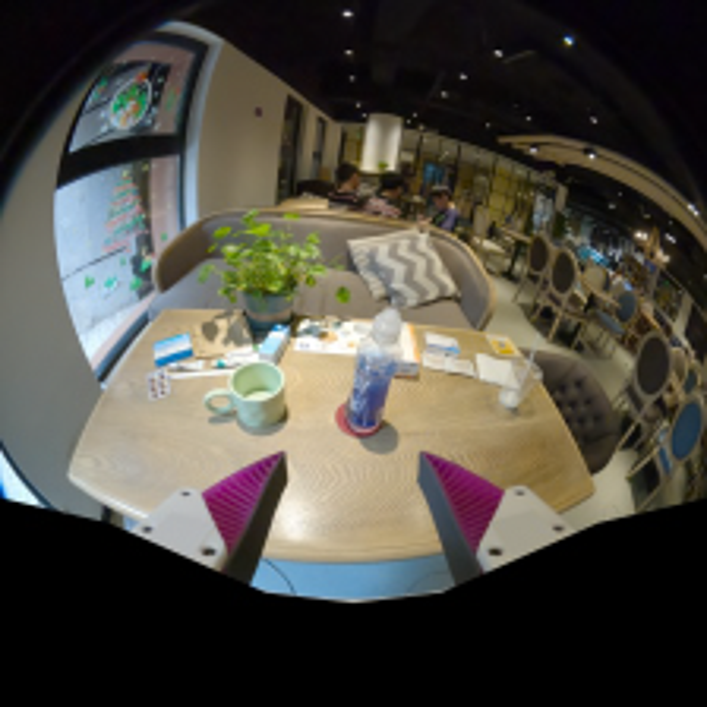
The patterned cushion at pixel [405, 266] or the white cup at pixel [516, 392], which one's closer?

The white cup, I think.

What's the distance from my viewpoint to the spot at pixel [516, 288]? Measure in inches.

137.4in or so.

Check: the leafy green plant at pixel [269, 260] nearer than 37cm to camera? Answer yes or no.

No.

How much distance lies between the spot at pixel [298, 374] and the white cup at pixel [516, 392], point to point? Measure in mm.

Close to 506mm.

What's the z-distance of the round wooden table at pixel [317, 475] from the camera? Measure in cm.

Around 41.8cm.

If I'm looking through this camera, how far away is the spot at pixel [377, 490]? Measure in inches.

16.1in from the camera.

